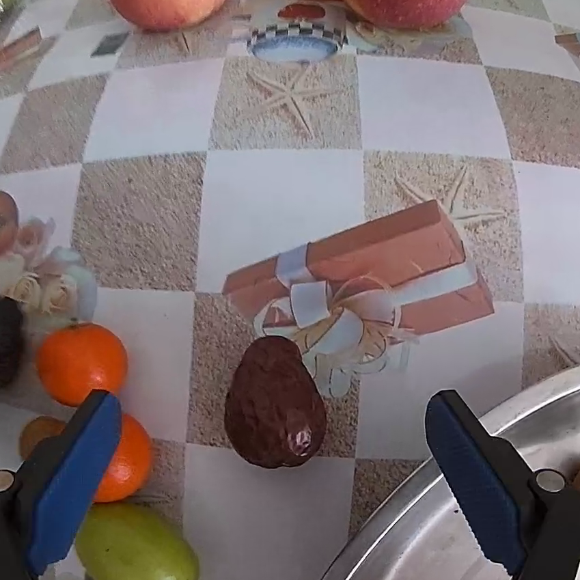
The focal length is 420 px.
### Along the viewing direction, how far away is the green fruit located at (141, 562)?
about 11.7 centimetres

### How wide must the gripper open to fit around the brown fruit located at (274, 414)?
about 3.3 centimetres

